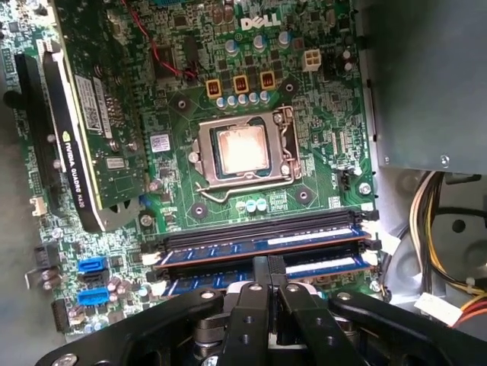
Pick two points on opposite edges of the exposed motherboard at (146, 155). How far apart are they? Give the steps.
Physical size ≈ 24.4 cm
Opposite edges: (26, 169), (367, 132)
Size in the image = √((367 - 26)² + (169 - 132)²) = 343 px
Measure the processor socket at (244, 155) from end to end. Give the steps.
Physical size ≈ 7.2 cm
Opposite edges: (194, 165), (296, 146)
Size in the image = √((296 - 194)² + (165 - 146)²) = 104 px
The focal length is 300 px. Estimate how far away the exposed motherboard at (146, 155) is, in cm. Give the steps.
Depth = focal length × physical size / size in the image = 300 × 24.4 / 343 = 21.3 cm
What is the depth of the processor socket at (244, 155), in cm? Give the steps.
Depth = focal length × physical size / size in the image = 300 × 7.2 / 104 = 20.8 cm
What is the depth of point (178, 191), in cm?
21.4
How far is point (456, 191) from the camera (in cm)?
22.0
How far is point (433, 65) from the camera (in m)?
0.142
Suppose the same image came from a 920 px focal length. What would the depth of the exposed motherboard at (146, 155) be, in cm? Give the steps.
Depth = focal length × physical size / size in the image = 920 × 24.4 / 343 = 65.4 cm
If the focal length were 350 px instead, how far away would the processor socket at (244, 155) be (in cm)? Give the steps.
Depth = focal length × physical size / size in the image = 350 × 7.2 / 104 = 24.2 cm
